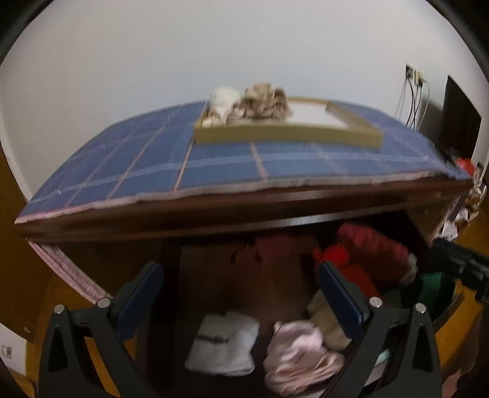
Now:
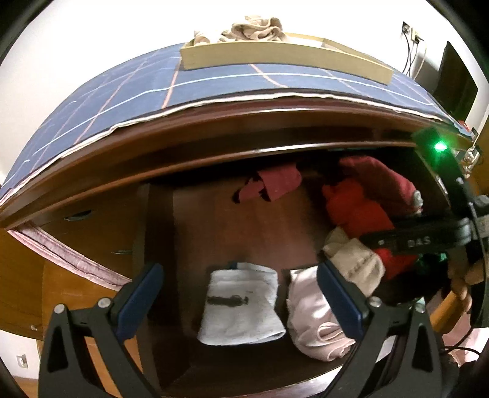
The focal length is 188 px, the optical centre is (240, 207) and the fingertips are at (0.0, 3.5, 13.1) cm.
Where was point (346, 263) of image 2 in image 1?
[324, 321]
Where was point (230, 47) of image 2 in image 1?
[234, 130]
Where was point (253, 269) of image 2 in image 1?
[238, 317]
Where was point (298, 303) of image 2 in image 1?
[273, 348]
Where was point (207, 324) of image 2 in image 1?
[193, 355]
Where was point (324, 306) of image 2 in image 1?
[291, 352]
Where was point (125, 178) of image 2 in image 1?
[141, 233]
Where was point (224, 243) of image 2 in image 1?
[218, 294]
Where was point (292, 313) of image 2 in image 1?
[268, 356]
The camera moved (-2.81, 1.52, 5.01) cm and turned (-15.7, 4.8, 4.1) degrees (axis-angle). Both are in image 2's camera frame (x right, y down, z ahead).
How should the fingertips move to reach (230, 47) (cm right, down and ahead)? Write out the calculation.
Same point in image 1: (234, 130)
Lens distortion: too large to triangulate
Depth by eye: about 17.4 cm
Right of the camera: about -1.3 cm
Down from the camera: about -20.3 cm
Offset = (right, down, depth) - fingertips = (-1.3, -20.3, 17.4) - (0.0, 3.5, 13.1) = (-1.3, -23.8, 4.3) cm
Would the fingertips close on that exact spot? no
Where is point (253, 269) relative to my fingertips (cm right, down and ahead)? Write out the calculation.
Same point in image 1: (238, 317)
Lens distortion: noticeable, but triangulation still works here
With the camera's turn undone = (238, 317) rotated by (15.7, -4.8, -4.1) degrees = (229, 257)
Disparity in x = 229 - 253 = -24 px
Pixels from centre = 229 - 240 = -11 px
Depth = (focal length * move right - pixels from centre * move ahead) / disparity = (188 * (-2.81) - (-11) * 5.01) / (-24) = (-528.28 - (-55.11)) / (-24) = -473.17 / (-24) = 19.7 cm
Right of the camera: about 1.4 cm
Down from the camera: about 6.8 cm
Offset = (right, down, depth) - fingertips = (1.4, 6.8, 19.7) - (0.0, 3.5, 13.1) = (1.4, 3.3, 6.6) cm
Would the fingertips close on that exact spot? no
